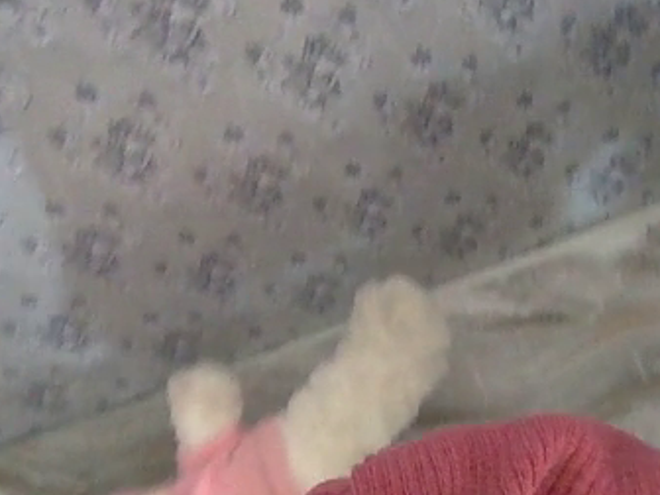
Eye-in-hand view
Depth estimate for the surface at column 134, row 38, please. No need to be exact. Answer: 39 cm
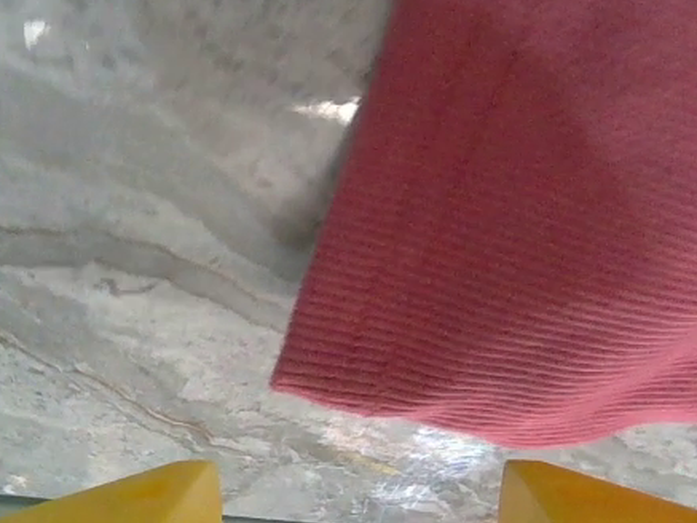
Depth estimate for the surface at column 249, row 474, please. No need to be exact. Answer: 15 cm
